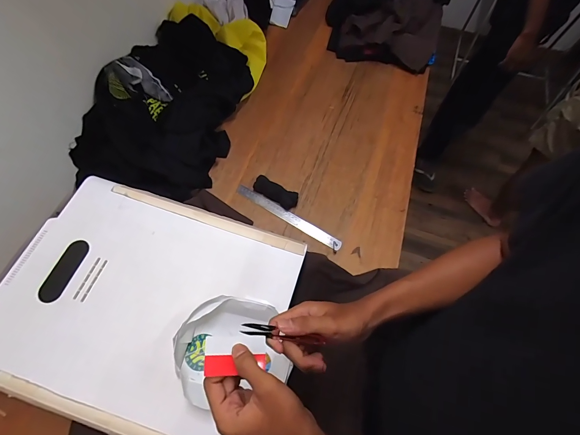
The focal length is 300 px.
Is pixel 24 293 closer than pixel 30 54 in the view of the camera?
Yes

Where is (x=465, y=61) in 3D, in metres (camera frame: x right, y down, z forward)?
(1.221, -1.082, 2.099)

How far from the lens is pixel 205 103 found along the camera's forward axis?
896 mm

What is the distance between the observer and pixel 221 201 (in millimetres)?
836

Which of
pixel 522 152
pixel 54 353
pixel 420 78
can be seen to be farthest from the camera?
pixel 522 152

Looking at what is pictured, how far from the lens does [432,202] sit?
5.821 feet

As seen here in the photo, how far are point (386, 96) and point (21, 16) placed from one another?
103.7 cm

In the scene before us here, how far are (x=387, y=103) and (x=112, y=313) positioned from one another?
39.79 inches

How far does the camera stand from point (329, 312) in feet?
1.23

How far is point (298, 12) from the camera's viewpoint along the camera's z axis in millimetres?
1228

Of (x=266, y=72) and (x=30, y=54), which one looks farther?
(x=266, y=72)

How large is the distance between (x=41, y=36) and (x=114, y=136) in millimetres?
296

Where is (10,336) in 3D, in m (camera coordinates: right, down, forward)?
(-0.480, 0.205, 0.519)

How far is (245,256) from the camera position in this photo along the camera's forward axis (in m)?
0.60

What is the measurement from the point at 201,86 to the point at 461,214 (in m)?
1.58

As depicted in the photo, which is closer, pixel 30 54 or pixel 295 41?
pixel 30 54

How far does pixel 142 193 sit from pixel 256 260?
29.0 centimetres

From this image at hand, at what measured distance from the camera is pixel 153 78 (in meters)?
0.85

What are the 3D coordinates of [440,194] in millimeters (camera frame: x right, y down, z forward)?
(888, -135, 1779)

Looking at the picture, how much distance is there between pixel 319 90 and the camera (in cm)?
109.9

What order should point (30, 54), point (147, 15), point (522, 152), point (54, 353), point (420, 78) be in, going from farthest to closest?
point (522, 152)
point (420, 78)
point (147, 15)
point (30, 54)
point (54, 353)

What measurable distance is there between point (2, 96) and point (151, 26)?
0.48 meters

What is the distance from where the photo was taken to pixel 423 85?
1.11 meters
